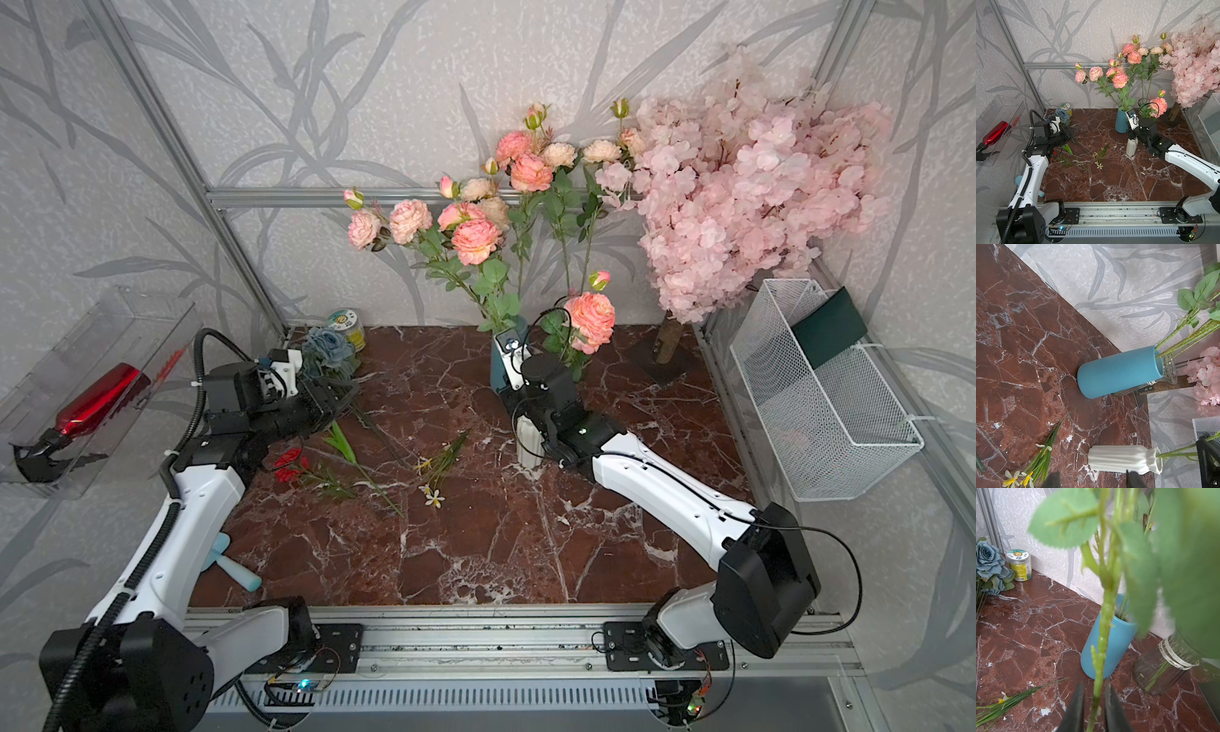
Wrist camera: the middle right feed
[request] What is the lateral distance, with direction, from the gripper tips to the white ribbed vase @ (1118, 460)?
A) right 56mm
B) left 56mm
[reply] A
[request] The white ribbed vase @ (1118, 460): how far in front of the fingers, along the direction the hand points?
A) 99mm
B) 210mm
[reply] B
